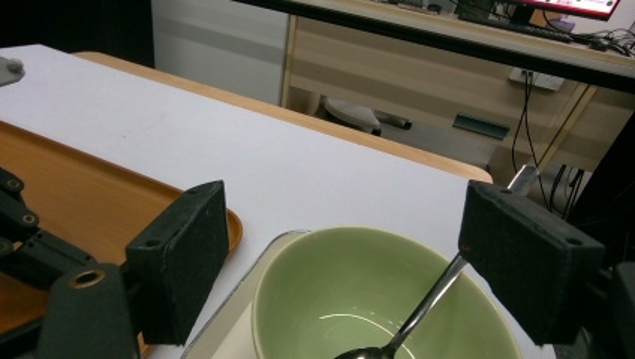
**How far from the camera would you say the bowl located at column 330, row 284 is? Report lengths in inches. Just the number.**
8

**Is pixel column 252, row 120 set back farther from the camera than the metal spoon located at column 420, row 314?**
yes

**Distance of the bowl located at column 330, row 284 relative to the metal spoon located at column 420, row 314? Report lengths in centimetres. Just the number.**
6

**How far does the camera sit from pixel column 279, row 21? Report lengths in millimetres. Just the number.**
1390

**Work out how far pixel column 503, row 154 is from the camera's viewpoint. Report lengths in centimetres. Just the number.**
165

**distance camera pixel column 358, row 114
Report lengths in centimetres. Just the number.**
196

